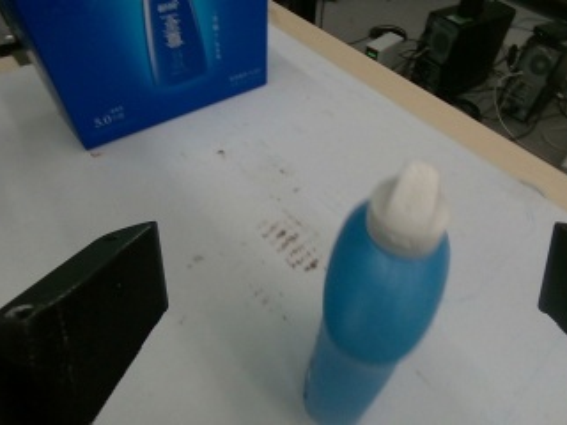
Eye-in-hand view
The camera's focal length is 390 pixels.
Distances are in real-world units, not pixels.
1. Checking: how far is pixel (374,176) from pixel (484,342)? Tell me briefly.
20.3 cm
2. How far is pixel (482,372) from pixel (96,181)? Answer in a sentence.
My estimate is 40.4 cm.
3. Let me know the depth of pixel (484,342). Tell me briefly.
About 30.5 cm from the camera.
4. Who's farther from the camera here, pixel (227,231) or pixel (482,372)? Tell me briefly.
Looks like pixel (227,231).
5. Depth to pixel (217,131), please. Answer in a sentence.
It's 47.4 cm away.
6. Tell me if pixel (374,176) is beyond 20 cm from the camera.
yes
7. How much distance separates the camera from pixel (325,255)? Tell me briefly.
35.9 cm, roughly.
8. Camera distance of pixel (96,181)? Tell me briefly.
Roughly 41.6 cm from the viewpoint.
